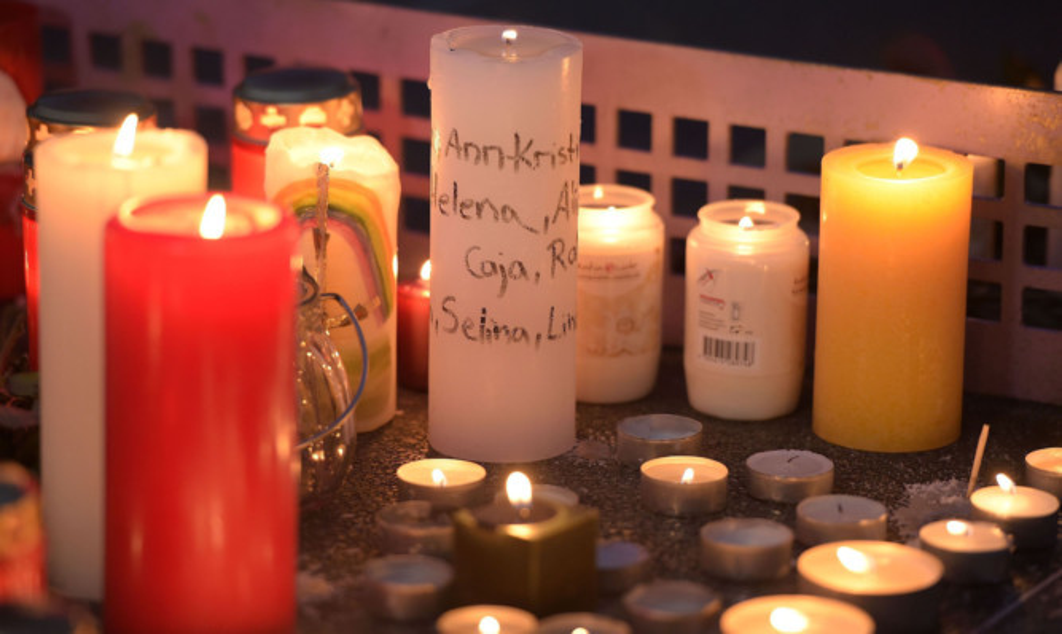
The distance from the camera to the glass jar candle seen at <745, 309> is 1.28 m.
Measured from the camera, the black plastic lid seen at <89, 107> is 1.28 m away.
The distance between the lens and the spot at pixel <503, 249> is 1.23 m.
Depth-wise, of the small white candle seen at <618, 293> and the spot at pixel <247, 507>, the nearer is the spot at pixel <247, 507>.
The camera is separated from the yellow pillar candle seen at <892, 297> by 1.25 m.
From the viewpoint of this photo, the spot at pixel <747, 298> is 1.28 m away.
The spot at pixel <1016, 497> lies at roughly 1.19 m from the camera.
